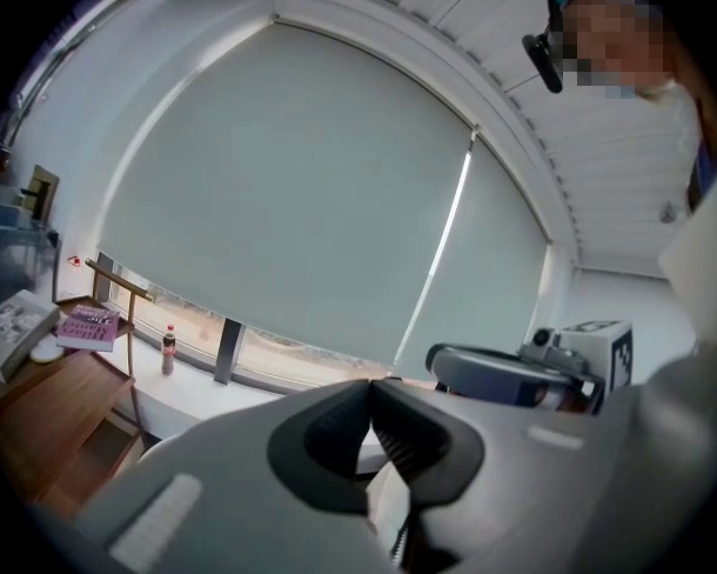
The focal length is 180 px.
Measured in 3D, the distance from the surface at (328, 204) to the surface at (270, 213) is 24.4 cm.
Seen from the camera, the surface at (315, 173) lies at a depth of 69.4 cm.
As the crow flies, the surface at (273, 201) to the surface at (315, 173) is 22.0 cm.
